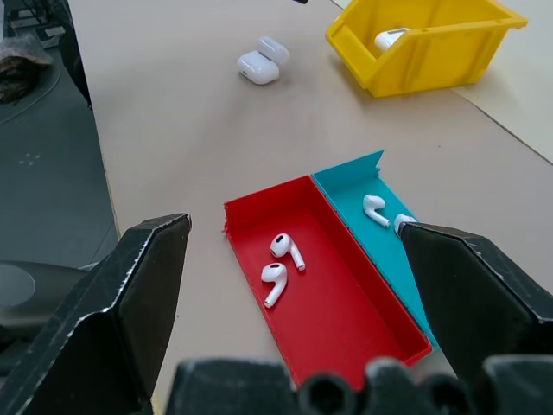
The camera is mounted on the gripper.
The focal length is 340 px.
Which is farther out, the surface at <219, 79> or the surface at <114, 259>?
The surface at <219, 79>.
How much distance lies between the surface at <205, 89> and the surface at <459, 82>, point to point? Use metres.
0.303 m.
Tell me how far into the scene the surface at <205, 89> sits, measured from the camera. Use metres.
0.404 m.
